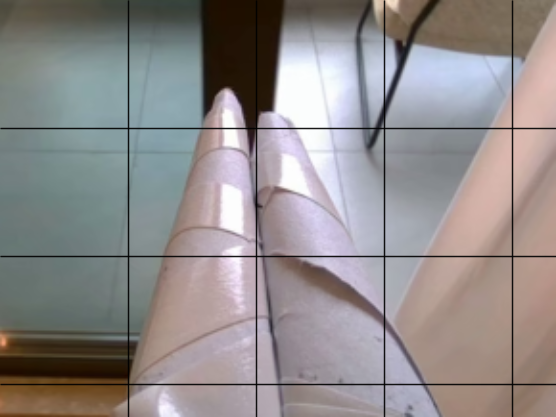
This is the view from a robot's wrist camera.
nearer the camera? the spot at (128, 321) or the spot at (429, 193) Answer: The spot at (128, 321).
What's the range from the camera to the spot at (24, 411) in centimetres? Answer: Somewhere near 116 centimeters.
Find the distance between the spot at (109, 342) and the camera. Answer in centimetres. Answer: 117 centimeters.
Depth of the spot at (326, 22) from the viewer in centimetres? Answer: The camera is 228 centimeters from the spot at (326, 22).
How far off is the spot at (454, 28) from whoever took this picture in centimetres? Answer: Around 155 centimeters.
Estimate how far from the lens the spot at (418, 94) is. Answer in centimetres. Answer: Roughly 204 centimeters.
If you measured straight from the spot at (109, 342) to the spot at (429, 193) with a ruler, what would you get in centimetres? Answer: Around 100 centimeters, point to point.
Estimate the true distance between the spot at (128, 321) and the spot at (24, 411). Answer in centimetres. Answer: Close to 30 centimeters.
